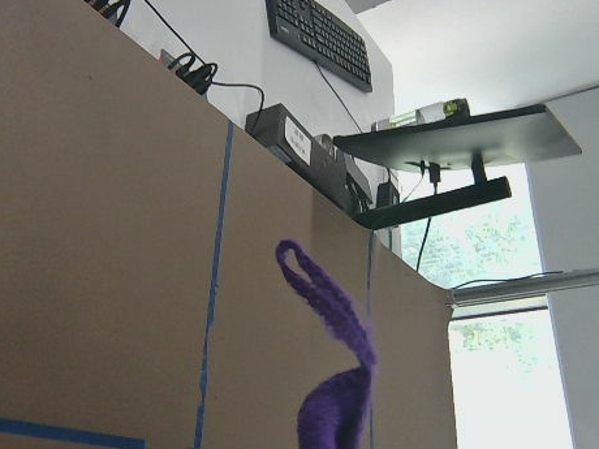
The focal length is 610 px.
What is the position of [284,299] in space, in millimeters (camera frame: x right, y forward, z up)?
(-20, 814, -101)

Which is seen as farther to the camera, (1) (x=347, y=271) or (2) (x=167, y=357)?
(1) (x=347, y=271)

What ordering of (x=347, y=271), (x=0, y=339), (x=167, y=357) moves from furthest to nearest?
1. (x=347, y=271)
2. (x=167, y=357)
3. (x=0, y=339)

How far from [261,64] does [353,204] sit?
1.077 feet

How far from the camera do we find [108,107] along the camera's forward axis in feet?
1.97

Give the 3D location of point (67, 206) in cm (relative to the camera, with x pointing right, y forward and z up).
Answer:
(-20.6, 53.4, 1.6)

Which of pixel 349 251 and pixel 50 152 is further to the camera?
pixel 349 251

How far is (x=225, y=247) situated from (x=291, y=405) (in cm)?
22.2

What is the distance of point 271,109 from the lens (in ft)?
3.25

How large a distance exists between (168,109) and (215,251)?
0.562 ft

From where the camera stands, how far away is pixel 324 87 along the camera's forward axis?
51.38 inches

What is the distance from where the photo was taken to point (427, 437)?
44.88 inches

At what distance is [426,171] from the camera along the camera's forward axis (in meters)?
1.16

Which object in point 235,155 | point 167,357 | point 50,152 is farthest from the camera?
point 235,155

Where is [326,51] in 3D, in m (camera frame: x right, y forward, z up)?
(0.058, 1.308, 0.378)

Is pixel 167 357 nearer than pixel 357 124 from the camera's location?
Yes

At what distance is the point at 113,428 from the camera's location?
535mm

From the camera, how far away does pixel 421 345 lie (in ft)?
3.95

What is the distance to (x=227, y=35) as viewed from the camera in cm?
100.3

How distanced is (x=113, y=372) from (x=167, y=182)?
0.688 ft

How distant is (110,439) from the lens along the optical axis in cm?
52.8

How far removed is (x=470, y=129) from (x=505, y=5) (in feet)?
5.24

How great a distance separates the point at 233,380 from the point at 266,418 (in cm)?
7.5
